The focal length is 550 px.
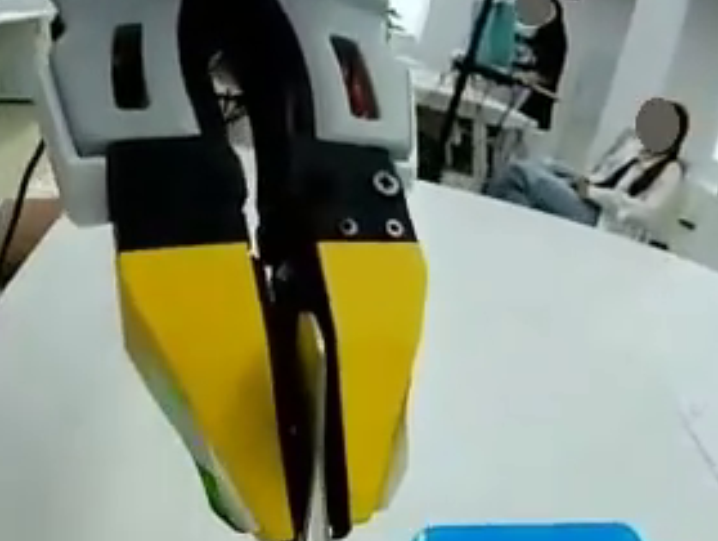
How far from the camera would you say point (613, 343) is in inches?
20.17

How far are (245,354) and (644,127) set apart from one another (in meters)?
2.615

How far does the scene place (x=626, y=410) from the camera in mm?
409

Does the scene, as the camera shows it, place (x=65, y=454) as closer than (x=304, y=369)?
No

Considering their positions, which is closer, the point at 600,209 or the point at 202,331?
the point at 202,331

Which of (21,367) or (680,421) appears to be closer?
(21,367)

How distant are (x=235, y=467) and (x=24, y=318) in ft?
1.031

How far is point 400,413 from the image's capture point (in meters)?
0.089

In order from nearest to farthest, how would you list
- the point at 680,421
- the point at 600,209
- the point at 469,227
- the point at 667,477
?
the point at 667,477
the point at 680,421
the point at 469,227
the point at 600,209

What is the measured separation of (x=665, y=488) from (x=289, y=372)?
36.5 centimetres

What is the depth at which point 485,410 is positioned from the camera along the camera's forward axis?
0.360 m

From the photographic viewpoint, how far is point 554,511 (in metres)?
0.289

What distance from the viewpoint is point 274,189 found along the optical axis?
0.104 m

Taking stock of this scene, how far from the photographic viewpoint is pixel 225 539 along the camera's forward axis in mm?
220

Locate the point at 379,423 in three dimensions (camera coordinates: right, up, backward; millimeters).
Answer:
(4, -25, -86)

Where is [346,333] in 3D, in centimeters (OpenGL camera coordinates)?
(-0.2, -1.0, -8.9)

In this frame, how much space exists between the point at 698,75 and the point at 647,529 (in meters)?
4.454

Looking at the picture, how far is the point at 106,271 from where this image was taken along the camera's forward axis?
389mm

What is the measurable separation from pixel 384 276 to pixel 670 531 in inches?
13.09

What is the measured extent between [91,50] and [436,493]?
269 millimetres

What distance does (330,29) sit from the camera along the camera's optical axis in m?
0.120

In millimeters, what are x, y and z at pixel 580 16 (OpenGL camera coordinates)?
(1908, 2230, -4060)

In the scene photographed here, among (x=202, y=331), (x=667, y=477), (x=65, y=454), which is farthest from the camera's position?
(x=667, y=477)
